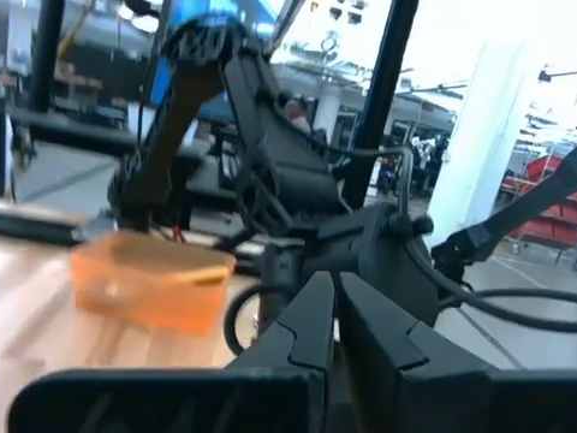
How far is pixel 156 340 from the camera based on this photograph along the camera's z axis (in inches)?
17.82

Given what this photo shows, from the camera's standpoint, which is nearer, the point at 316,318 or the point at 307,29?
the point at 316,318

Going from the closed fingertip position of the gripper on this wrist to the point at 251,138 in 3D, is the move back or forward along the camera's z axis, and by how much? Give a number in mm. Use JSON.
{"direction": "forward", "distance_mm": 215}

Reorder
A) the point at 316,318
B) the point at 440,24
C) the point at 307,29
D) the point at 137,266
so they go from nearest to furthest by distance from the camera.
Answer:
the point at 316,318, the point at 137,266, the point at 440,24, the point at 307,29

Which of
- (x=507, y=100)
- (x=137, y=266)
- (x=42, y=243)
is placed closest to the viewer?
(x=137, y=266)

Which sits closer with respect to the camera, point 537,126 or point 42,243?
point 42,243

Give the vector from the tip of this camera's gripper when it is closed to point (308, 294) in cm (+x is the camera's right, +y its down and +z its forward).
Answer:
(-0.9, -0.2, -2.0)

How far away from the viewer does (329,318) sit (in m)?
0.075

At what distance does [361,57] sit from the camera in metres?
4.785

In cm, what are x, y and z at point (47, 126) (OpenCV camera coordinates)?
(-57.5, -21.4, 94.2)

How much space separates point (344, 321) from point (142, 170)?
55.3 cm

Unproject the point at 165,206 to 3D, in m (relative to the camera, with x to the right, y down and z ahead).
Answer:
(-0.205, -0.017, 0.657)

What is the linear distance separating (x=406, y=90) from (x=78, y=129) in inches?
167.51

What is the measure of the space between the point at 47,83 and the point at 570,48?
4.805 metres

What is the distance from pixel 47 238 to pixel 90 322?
24.5cm

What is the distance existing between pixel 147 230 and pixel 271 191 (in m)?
0.446

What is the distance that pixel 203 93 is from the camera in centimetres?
47.9

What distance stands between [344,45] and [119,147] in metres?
4.454

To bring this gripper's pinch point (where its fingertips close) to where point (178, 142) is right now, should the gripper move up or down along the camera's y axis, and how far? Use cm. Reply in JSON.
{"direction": "up", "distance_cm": 12.4}

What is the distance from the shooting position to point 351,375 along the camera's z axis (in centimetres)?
8.6

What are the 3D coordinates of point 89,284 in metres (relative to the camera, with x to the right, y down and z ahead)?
(-0.237, 0.081, 0.469)

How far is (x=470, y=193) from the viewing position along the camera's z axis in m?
3.972

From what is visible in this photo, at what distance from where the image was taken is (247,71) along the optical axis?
36.5 cm

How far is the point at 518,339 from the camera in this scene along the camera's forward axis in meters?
2.756

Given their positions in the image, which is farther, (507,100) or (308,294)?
(507,100)

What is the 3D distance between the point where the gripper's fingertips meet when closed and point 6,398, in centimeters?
35.8

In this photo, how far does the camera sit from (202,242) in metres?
0.766
